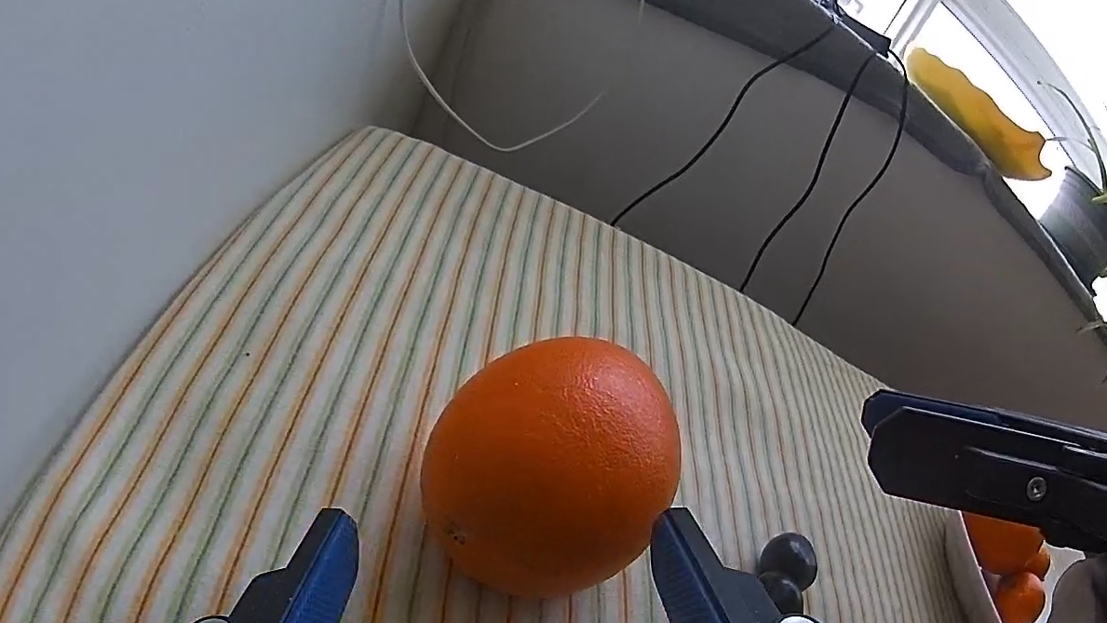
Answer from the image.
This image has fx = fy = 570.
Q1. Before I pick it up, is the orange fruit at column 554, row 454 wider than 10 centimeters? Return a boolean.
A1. False

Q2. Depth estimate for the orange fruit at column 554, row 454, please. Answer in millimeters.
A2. 122

